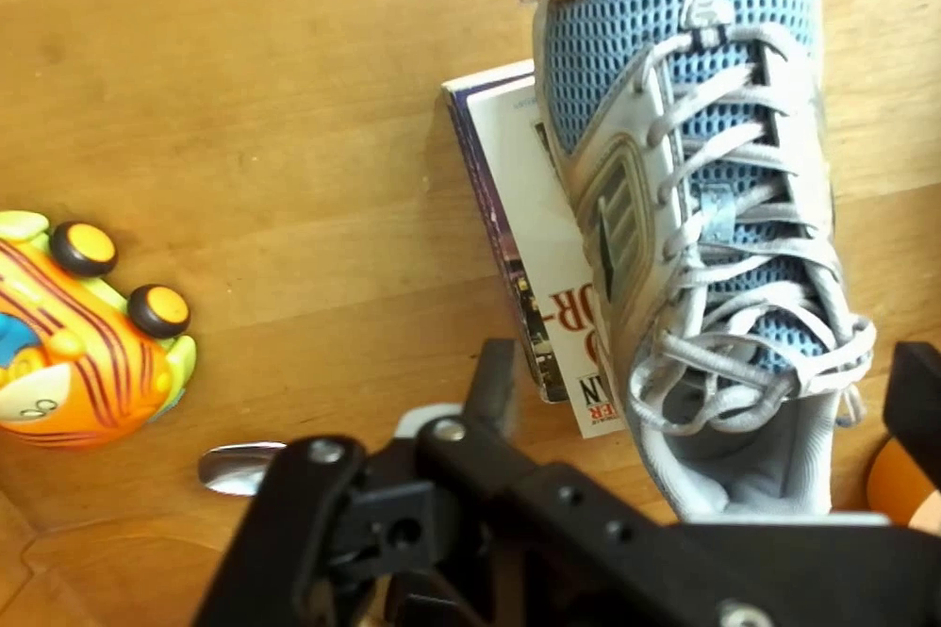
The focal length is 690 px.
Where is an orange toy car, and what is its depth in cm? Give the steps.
Pixel: (75, 352)
Endpoints: (78, 222), (78, 446)
Size in the image = 446 - 222 = 224 px
True size ~ 10.6 cm
Distance = focal length * true size / size in the image = 690 * 10.6 / 224 = 32.7 cm
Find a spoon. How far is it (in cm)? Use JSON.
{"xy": [230, 470], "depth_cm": 39.3}
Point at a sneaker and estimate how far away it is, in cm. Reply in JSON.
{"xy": [679, 55], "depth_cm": 19.1}
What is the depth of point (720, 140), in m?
0.19
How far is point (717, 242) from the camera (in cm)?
19.8
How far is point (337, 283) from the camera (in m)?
0.36
